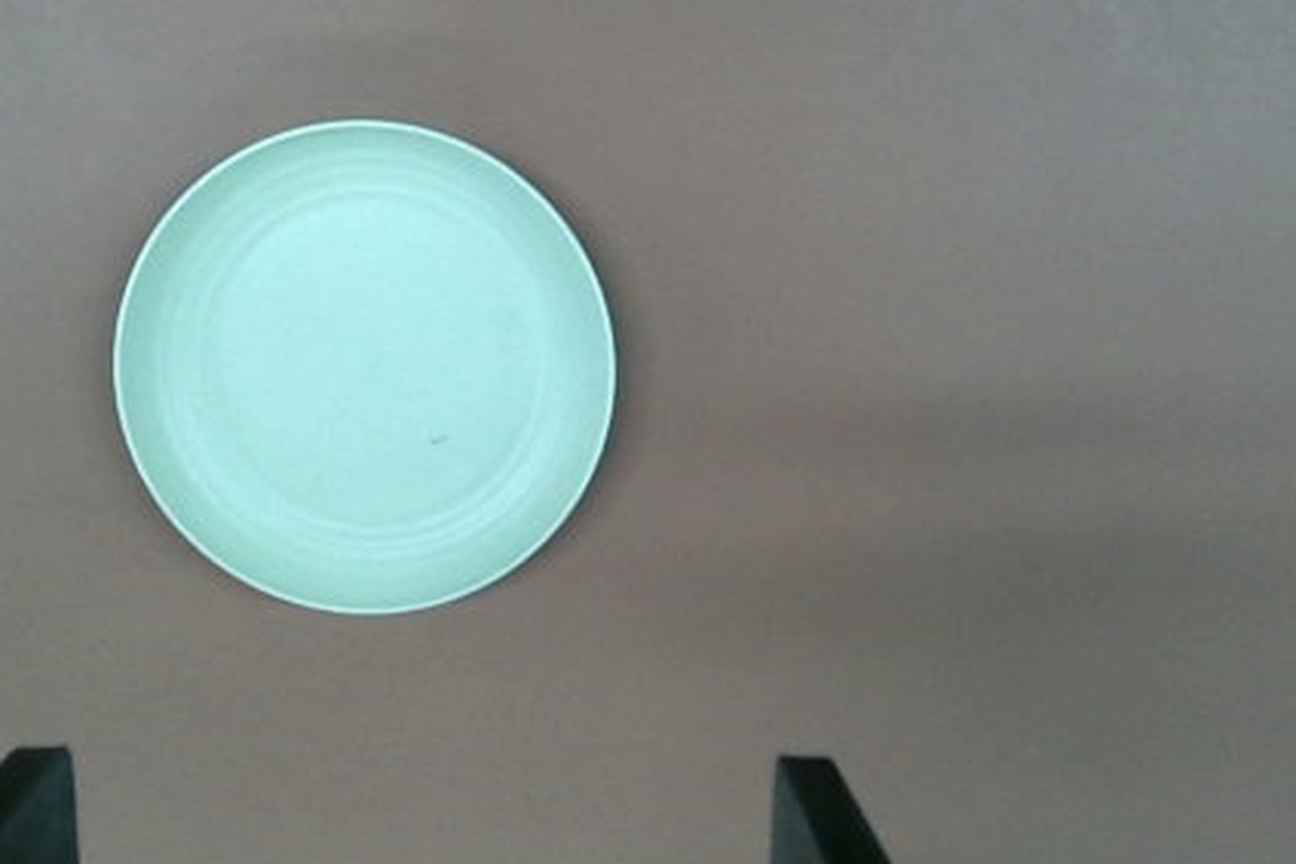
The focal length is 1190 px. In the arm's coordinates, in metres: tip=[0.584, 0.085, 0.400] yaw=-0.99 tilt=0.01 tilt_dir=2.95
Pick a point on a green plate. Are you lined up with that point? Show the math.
Green plate: pixel (366, 363)
Where the gripper would land: (485, 377)
Gap right in the image ≈ -0.056 m
Gap up in the image ≈ 0.008 m
Image right, in the arm's axes = (cos(yaw), sin(yaw)) = (cos(-0.99), sin(-0.99)) = (0.549, -0.836)
Image up, in the arm's axes = (-sin(yaw), cos(yaw)) = (0.836, 0.549)
Move = gap right × image right + gap up × image up = -0.056 × (0.549, -0.836) + 0.008 × (0.836, 0.549) = (-0.024, 0.051) m
New position = tip + move = (0.584, 0.085) + (-0.024, 0.051) = (0.560, 0.136) m
Distance to move = √((-0.024)² + 0.051²) = 0.056 m
Lined up (within 0.02 m)? 0.056 ≥ 0.02, so no
